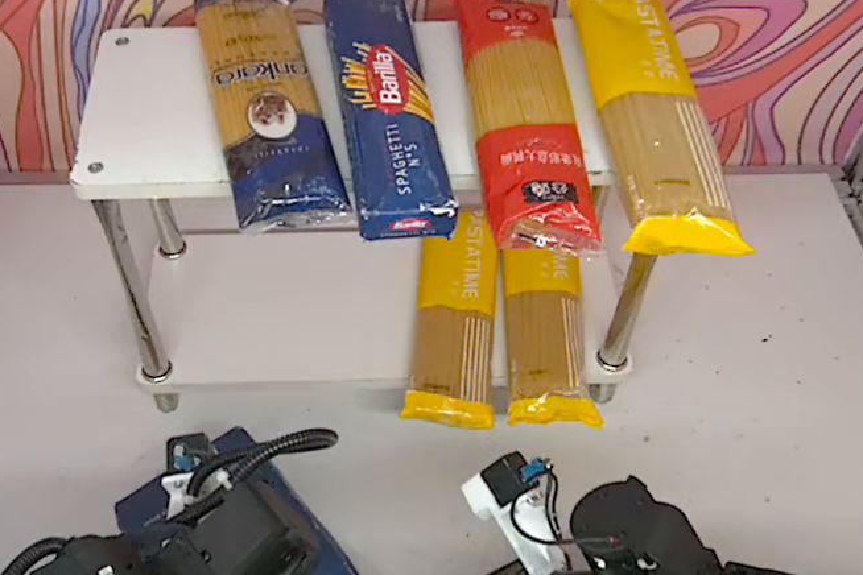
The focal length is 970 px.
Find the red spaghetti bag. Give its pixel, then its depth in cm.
(528, 116), 75.6 cm
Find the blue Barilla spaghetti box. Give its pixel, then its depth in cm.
(401, 177), 69.7 cm
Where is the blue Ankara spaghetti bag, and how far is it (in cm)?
(283, 160), 72.7 cm
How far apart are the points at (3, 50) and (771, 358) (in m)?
0.943
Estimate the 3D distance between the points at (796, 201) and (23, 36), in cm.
97.9
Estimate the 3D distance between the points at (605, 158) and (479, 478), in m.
0.266
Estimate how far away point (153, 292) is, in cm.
104.9
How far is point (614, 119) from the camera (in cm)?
76.5
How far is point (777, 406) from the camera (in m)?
1.038
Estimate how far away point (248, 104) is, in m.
0.766
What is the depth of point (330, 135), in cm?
76.8
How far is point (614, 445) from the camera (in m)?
1.003
